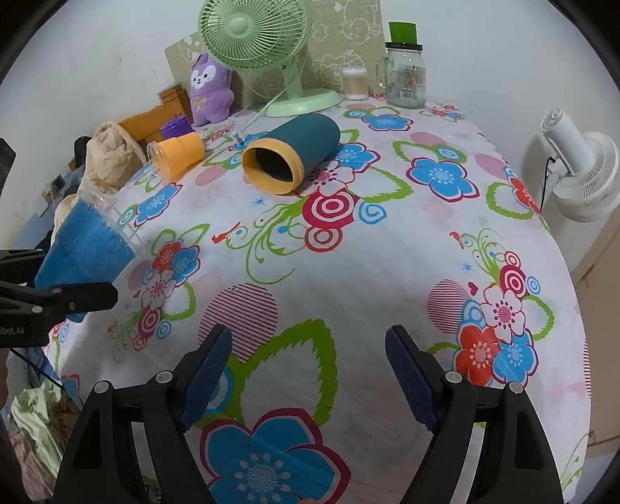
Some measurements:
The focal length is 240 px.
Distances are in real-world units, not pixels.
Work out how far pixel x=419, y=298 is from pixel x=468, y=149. ~26 centimeters
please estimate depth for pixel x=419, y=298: ~14 centimeters
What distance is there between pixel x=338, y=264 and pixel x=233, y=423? ~12 centimeters
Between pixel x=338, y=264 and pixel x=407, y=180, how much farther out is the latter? ~5 centimeters
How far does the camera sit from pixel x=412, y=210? ~19 centimeters
